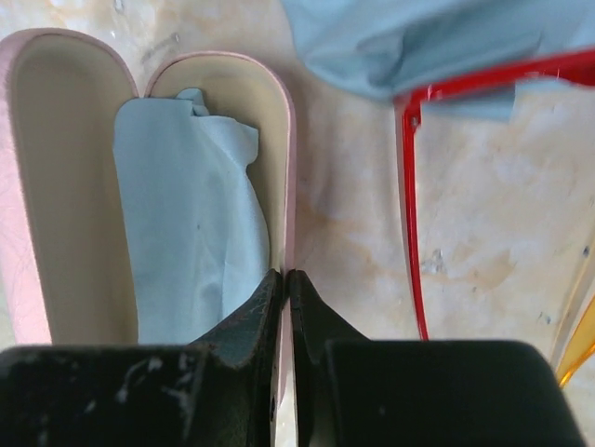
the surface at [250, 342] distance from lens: 77 millimetres
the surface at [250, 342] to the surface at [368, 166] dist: 96 millimetres
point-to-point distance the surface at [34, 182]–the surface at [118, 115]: 40 millimetres
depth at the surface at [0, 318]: 199 millimetres
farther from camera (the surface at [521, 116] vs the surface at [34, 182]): the surface at [521, 116]
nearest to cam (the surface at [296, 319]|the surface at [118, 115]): the surface at [296, 319]
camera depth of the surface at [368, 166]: 150 millimetres
